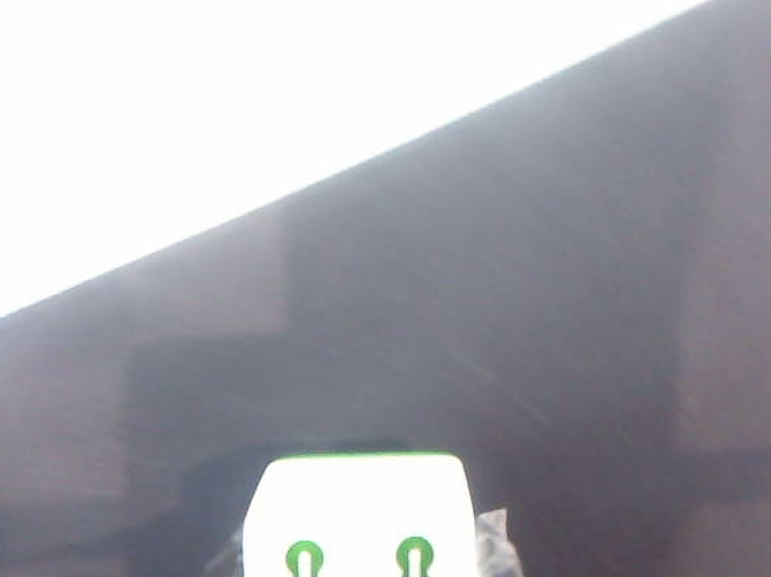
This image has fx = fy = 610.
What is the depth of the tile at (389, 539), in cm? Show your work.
Physical size ≈ 3.3 cm
Edges: (242, 539), (476, 539)
Size in pixels = 476 − 242 = 234 px
Distance = focal length × physical size ÷ size in pixels = 610 × 3.3 ÷ 234 = 8.6 cm
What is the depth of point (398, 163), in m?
0.116
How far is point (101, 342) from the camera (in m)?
0.111
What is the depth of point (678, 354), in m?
0.125
